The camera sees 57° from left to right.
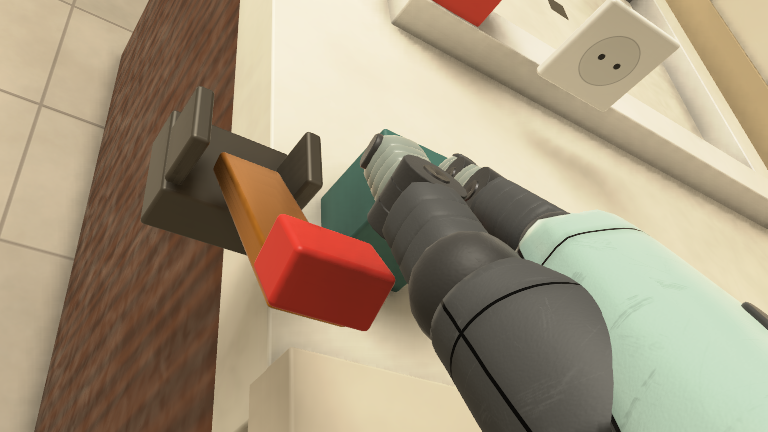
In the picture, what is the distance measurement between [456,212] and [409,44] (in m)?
0.466

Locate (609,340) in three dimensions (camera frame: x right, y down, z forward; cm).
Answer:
(3.2, 1.8, 10.0)

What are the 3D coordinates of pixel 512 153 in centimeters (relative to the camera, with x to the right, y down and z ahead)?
(10.6, -5.2, 58.0)

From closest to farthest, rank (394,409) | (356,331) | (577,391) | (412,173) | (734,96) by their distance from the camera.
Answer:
(577,391) < (412,173) < (394,409) < (356,331) < (734,96)

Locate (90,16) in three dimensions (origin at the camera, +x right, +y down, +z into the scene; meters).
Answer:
(-0.702, -0.477, 1.677)

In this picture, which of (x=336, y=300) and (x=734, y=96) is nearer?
(x=336, y=300)

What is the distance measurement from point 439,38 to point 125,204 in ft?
2.055

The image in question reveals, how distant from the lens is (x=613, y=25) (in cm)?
54.7

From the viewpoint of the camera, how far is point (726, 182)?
79.0 cm

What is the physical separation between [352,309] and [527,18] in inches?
26.20

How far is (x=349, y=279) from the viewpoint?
199mm

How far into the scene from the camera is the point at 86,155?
143.5cm

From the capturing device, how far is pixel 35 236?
1.265 m

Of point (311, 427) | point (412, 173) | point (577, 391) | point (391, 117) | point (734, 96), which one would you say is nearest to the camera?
point (577, 391)

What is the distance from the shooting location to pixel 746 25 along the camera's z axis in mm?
1101

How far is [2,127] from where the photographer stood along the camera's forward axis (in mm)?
1356

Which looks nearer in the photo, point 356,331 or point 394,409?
point 394,409

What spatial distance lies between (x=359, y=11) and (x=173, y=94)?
51.4cm

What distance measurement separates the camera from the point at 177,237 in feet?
2.428

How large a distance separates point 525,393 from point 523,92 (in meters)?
0.586

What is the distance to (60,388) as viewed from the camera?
1009 mm

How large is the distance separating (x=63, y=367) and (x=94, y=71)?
2.601 feet

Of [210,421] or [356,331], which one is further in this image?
[210,421]
